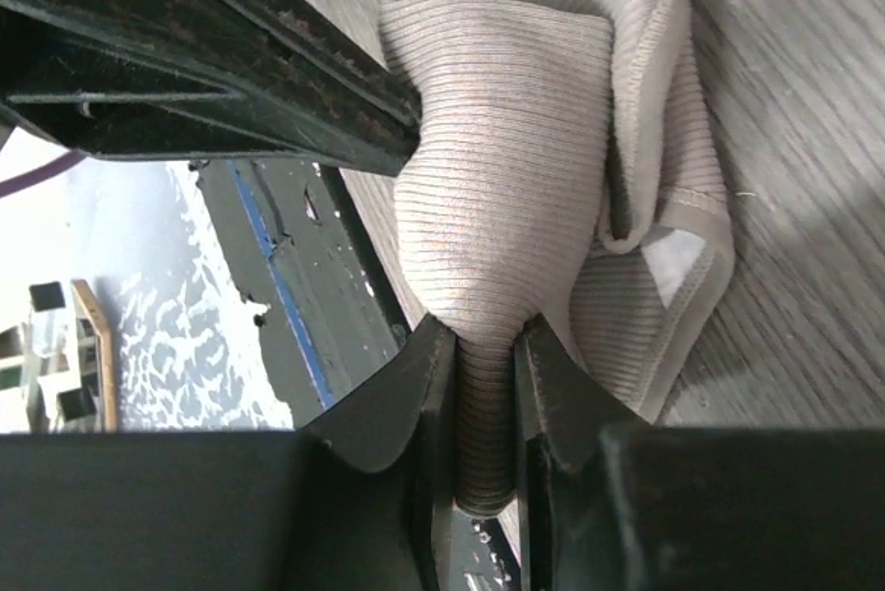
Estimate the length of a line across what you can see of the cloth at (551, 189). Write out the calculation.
Physical size ≈ 6.4 cm
Endpoints: (396, 220), (717, 158)
Size in the image = √((717 − 396)² + (220 − 158)²) = 327 px
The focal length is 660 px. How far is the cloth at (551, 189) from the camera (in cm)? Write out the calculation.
Distance = focal length × physical size ÷ size in the image = 660 × 6.4 ÷ 327 = 12.9 cm
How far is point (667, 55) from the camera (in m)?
0.120
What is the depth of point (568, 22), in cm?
12.5
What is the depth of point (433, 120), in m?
0.128
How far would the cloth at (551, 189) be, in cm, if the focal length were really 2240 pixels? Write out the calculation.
Distance = focal length × physical size ÷ size in the image = 2240 × 6.4 ÷ 327 = 43.8 cm
